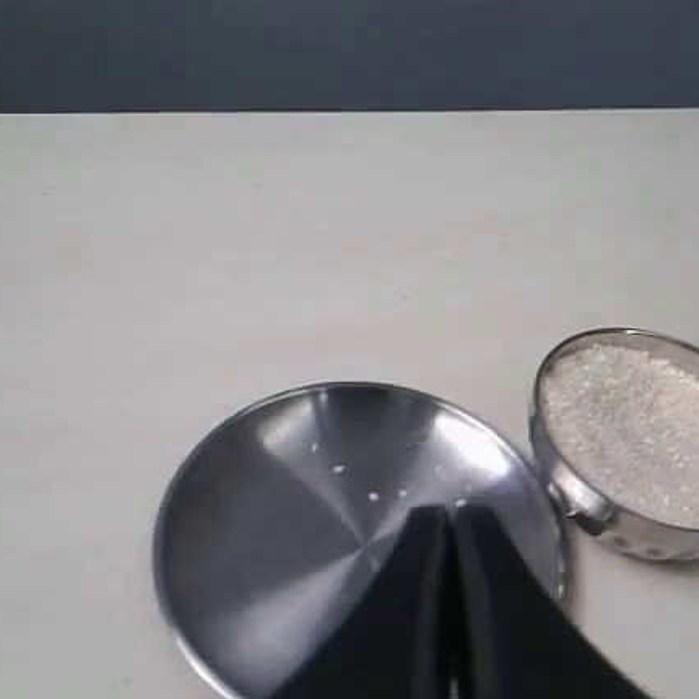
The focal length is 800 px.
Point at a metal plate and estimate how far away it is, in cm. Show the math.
Pixel: (280, 519)
Endpoints: (159, 588), (520, 460)
Apparent size = sqrt((520 - 159)**2 + (588 - 460)**2) = 383 px
Real size ~ 19.7 cm
Depth = focal length * real size / apparent size = 800 * 19.7 / 383 = 41.1 cm
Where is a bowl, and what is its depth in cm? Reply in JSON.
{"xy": [638, 535], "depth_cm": 39.1}
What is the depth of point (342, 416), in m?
0.455
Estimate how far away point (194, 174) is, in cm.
61.0
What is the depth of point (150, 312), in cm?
50.2
